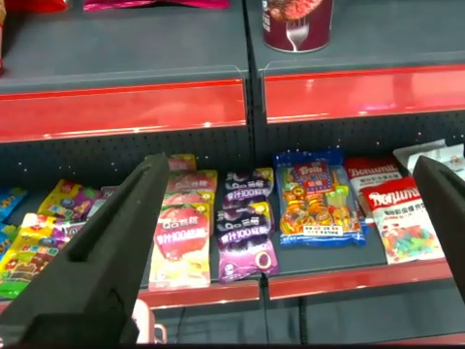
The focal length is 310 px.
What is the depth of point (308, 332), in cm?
88.2
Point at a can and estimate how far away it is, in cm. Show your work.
Position in the image: (294, 18)
Endpoints: (263, 26), (330, 26)
Size in pixels = 330 − 263 = 67 px
Physical size ≈ 6.1 cm
Distance from the camera = focal length × physical size / size in pixels = 310 × 6.1 / 67 = 28.2 cm
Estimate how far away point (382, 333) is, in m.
0.881
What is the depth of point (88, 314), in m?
0.065
